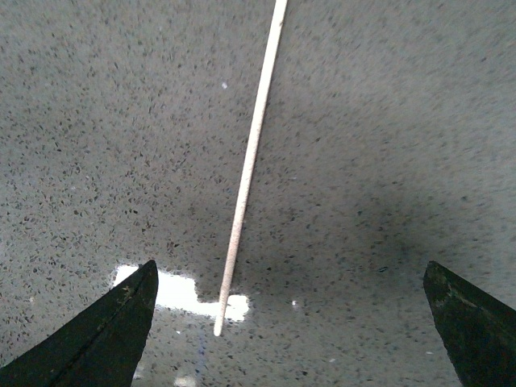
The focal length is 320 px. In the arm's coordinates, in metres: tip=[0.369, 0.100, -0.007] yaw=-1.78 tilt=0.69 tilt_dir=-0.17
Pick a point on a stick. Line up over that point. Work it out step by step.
Stick: at (234, 241)
Spot straight below the gripper: (274, 260)
Offset right in the image ≈ -0.025 m
Offset up in the image ≈ 0.011 m
Image right, in the arm's axes = (cos(yaw), sin(yaw)) = (cos(-1.78), sin(-1.78)) = (-0.208, -0.978)
Image up, in the arm's axes = (-sin(yaw), cos(yaw)) = (0.978, -0.208)
Move = offset right * image right + offset up * image up = -0.025 * (-0.208, -0.978) + 0.011 * (0.978, -0.208) = (0.016, 0.022) m
Target = tip + move = (0.369, 0.100) + (0.016, 0.022) = (0.385, 0.122) m
Distance to move = sqrt(0.016^2 + 0.022^2) = 0.027 m
Already lined up (within 0.02 m)? 0.027 >= 0.02, so no
